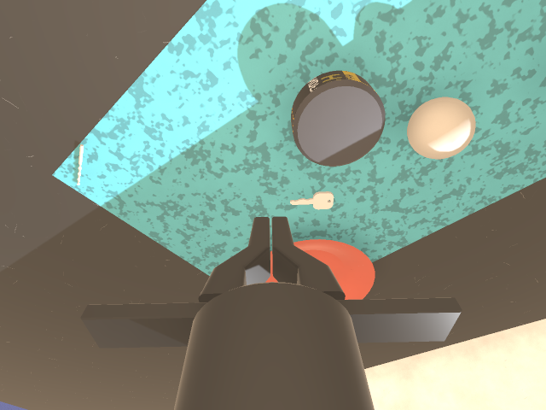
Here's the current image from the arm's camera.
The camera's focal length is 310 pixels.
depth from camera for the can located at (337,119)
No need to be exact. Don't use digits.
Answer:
Twenty-eight centimetres
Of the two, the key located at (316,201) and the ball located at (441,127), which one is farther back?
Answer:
The key
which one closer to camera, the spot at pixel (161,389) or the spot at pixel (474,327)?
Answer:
The spot at pixel (474,327)
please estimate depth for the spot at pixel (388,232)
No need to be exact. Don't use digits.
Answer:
Forty-two centimetres
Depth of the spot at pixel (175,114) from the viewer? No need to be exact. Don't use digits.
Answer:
Thirty-one centimetres
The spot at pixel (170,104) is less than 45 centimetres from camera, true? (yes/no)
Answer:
Yes
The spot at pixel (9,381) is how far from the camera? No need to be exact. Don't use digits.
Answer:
Sixty-eight centimetres
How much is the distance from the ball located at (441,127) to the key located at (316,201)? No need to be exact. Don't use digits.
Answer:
Sixteen centimetres
